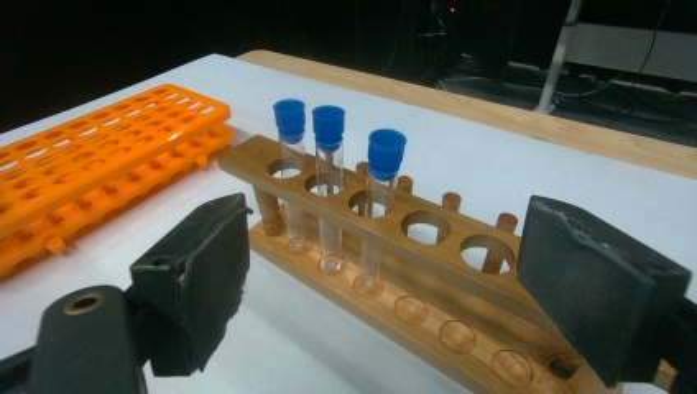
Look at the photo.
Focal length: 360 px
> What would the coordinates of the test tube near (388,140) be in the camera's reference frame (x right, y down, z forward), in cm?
(1.7, -2.4, 15.3)
